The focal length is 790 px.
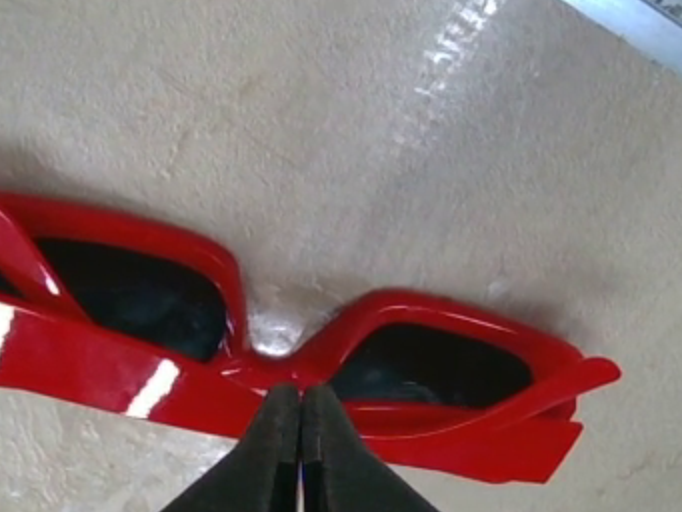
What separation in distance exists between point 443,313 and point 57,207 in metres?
0.08

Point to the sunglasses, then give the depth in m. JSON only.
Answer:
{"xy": [115, 351], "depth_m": 0.144}

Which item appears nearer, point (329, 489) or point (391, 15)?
point (329, 489)

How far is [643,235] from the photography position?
17.9 cm

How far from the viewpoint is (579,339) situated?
19.2 cm

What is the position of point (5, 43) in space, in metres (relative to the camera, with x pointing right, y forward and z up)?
(-0.058, 0.136, 0.037)

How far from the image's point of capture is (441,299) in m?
0.18

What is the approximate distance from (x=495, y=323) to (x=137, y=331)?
80 millimetres

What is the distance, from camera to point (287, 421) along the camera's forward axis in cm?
11.8

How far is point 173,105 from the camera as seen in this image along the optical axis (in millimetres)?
147

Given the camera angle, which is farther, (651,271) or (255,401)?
(651,271)

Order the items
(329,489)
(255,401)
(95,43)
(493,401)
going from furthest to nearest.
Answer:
(493,401), (255,401), (95,43), (329,489)

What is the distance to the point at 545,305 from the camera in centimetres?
18.5

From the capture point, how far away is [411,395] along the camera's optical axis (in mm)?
179

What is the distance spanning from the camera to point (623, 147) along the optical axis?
16.7 cm

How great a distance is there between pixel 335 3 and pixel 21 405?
11.2cm

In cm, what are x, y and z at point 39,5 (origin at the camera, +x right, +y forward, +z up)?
(-5.1, 13.4, 4.3)

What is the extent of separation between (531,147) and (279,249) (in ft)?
0.18
